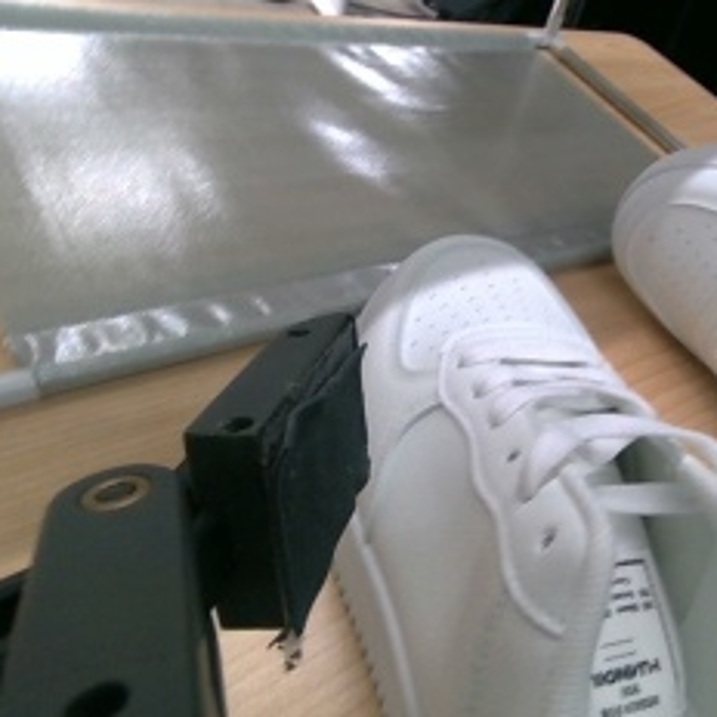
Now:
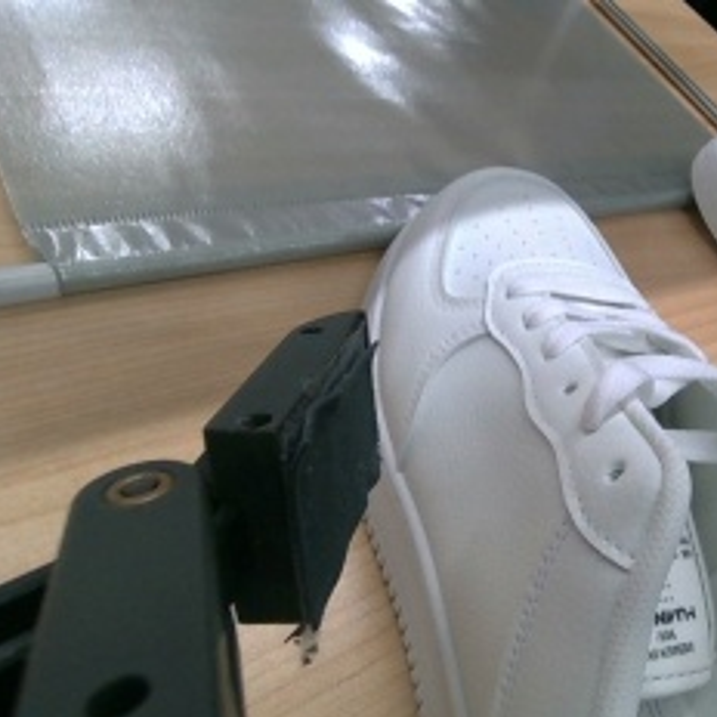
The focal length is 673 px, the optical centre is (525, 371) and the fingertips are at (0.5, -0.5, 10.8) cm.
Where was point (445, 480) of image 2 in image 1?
[405, 551]
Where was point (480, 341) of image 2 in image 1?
[434, 412]
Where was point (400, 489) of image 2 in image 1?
[368, 561]
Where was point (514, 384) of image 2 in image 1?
[463, 454]
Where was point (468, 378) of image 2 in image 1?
[422, 450]
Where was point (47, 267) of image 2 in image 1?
[27, 371]
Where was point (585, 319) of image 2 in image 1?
[534, 383]
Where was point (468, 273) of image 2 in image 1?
[424, 344]
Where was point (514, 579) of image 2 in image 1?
[464, 650]
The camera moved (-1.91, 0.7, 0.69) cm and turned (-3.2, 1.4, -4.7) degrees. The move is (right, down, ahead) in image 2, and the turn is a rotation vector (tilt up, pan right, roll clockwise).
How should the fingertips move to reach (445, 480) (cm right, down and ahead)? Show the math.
Match in image 1: (405, 551)
Lens distortion: small
Without the rotation = (405, 551) rotated by (3.2, -1.4, 4.7) degrees = (377, 501)
Shift in x = 377 - 445 = -68 px
Pixels from centre = 377 - 525 = -148 px
Depth = (focal length * move right - pixels from centre * move ahead) / shift = (673 * (-1.91) - (-148) * 0.69) / (-68) = (-1285.43 - (-102.12)) / (-68) = -1183.31 / (-68) = 17.4 cm
Right of the camera = (x - centre x) * depth / focal length = (445 - 525) * 17.4 / 673 = -2.1 cm
Down from the camera = (y - centre y) * depth / focal length = (480 - 371) * 17.4 / 673 = 2.8 cm
Offset = (right, down, depth) - fingertips = (-2.1, 2.8, 17.4) - (0.5, -0.5, 10.8) = (-2.6, 3.3, 6.6) cm
If I closed now, would that point be between the fingertips? no
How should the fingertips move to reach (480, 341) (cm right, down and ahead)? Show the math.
Match in image 1: (434, 412)
Lens distortion: small
Without the rotation = (434, 412) rotated by (3.2, -1.4, 4.7) degrees = (416, 366)
Shift in x = 416 - 480 = -64 px
Pixels from centre = 416 - 525 = -109 px
Depth = (focal length * move right - pixels from centre * move ahead) / shift = (673 * (-1.91) - (-109) * 0.69) / (-64) = (-1285.43 - (-75.21)) / (-64) = -1210.22 / (-64) = 18.9 cm
Right of the camera = (x - centre x) * depth / focal length = (480 - 525) * 18.9 / 673 = -1.3 cm
Down from the camera = (y - centre y) * depth / focal length = (341 - 371) * 18.9 / 673 = -0.8 cm
Offset = (right, down, depth) - fingertips = (-1.3, -0.8, 18.9) - (0.5, -0.5, 10.8) = (-1.8, -0.3, 8.1) cm
If I closed now, would that point be between the fingertips? no
